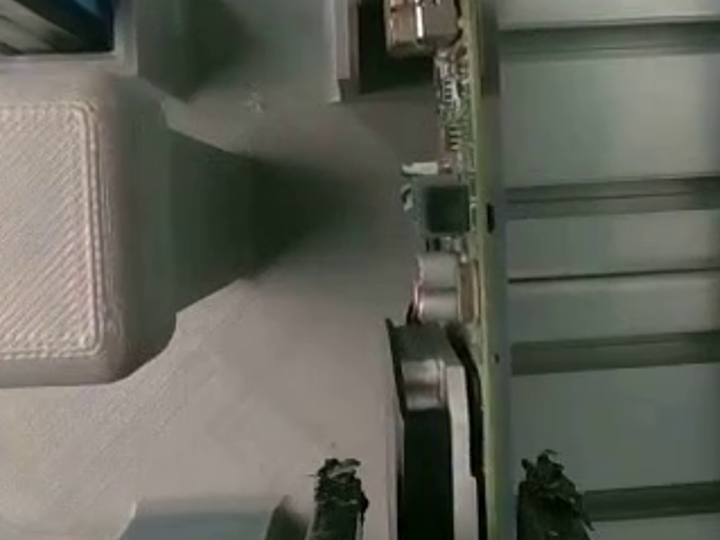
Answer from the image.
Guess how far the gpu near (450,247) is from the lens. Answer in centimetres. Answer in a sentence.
The picture puts the gpu near (450,247) at a depth of 14.9 cm.

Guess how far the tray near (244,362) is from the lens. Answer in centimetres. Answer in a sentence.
The picture puts the tray near (244,362) at a depth of 22.3 cm.

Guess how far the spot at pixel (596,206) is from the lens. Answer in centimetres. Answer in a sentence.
The picture puts the spot at pixel (596,206) at a depth of 22.4 cm.

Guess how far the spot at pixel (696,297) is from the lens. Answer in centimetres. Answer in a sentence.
The picture puts the spot at pixel (696,297) at a depth of 22.4 cm.

